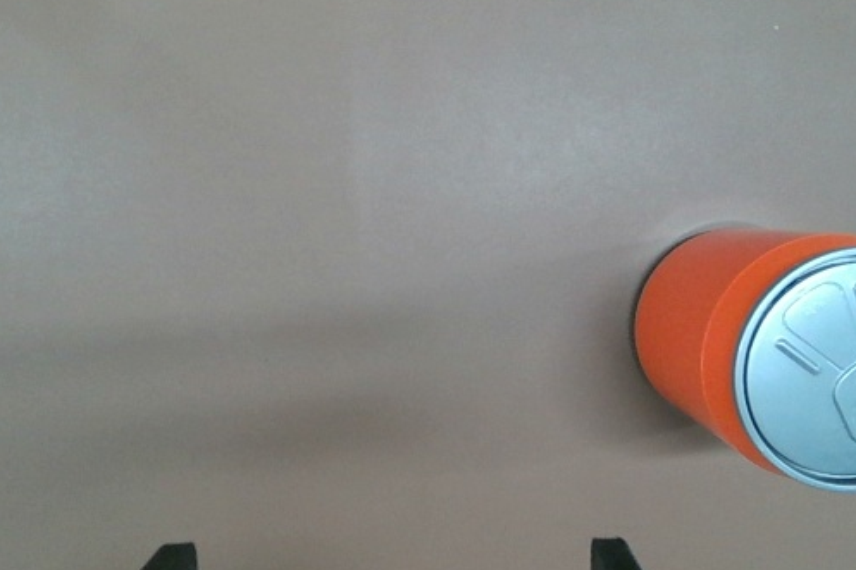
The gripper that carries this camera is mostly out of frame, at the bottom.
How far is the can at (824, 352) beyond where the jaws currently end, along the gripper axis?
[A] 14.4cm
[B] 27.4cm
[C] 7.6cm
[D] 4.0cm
[B] 27.4cm
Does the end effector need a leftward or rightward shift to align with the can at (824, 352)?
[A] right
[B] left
[A] right
